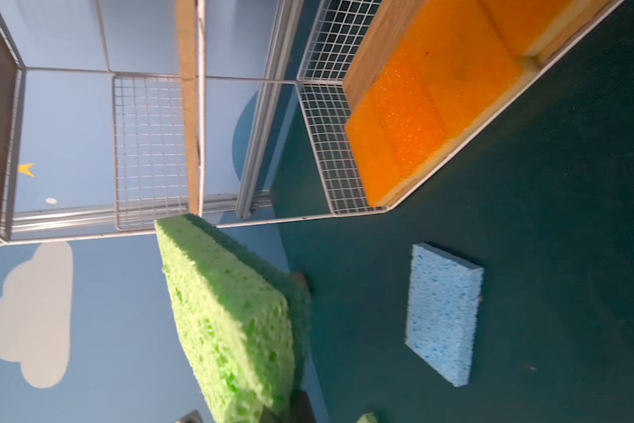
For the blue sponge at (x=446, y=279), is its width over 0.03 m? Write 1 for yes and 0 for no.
1

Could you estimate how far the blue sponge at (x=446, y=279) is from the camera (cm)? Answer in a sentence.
The camera is separated from the blue sponge at (x=446, y=279) by 32.5 cm.

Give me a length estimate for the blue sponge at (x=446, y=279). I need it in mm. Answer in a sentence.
The length of the blue sponge at (x=446, y=279) is about 122 mm.

